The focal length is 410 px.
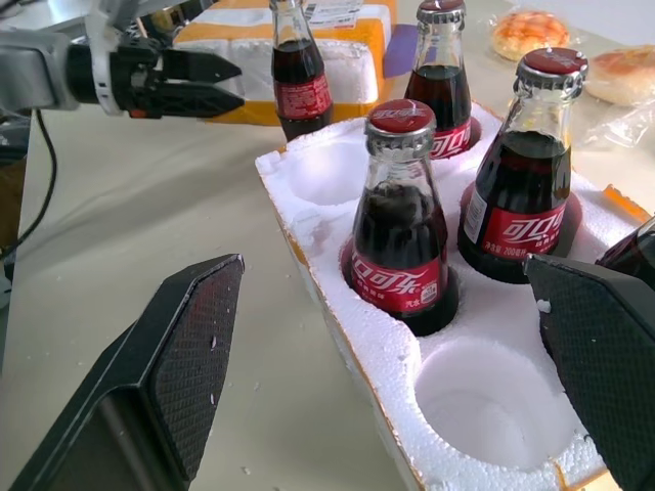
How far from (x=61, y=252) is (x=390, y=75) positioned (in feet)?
1.356

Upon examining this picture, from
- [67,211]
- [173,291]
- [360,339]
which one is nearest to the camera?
[173,291]

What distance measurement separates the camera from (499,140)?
0.206 metres

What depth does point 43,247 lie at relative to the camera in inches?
16.05

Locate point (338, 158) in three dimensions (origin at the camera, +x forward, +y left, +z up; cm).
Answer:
(30.6, -1.1, 6.5)

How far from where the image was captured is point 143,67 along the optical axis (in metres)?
0.336

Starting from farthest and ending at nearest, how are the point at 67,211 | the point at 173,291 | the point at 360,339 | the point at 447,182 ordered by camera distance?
1. the point at 67,211
2. the point at 447,182
3. the point at 360,339
4. the point at 173,291

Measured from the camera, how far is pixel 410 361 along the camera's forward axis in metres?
0.176

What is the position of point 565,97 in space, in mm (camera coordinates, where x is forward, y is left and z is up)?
(177, -106, 65)

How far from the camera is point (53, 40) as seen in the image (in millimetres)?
326

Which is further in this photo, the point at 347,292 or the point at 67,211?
the point at 67,211

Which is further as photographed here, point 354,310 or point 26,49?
point 26,49

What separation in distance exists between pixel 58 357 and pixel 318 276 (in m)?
0.244

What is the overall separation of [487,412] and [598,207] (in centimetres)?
12.6

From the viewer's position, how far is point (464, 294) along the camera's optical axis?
22.6 cm

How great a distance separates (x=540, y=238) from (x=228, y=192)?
30.5 centimetres

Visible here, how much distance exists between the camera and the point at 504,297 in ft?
0.721

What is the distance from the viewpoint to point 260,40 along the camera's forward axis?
0.439 metres

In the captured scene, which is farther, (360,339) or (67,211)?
(67,211)

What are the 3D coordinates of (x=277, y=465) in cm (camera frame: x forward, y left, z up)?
(24.3, 2.8, -13.4)

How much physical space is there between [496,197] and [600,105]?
0.348 meters

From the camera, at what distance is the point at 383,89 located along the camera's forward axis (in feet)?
1.620
